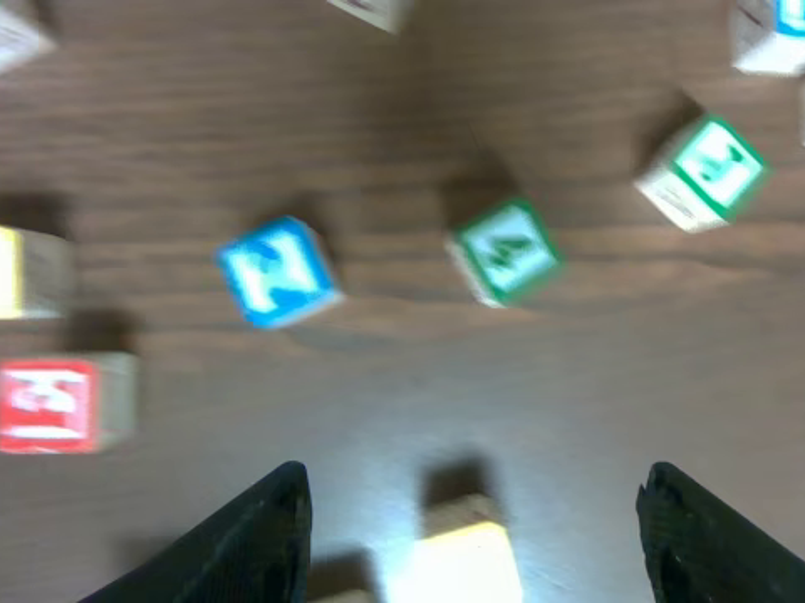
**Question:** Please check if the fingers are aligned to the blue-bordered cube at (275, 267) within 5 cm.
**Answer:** No

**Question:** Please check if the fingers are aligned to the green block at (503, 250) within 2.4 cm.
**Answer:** Yes

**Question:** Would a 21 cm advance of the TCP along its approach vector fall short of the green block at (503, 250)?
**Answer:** No

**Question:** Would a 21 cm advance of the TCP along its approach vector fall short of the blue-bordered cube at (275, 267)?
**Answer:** No

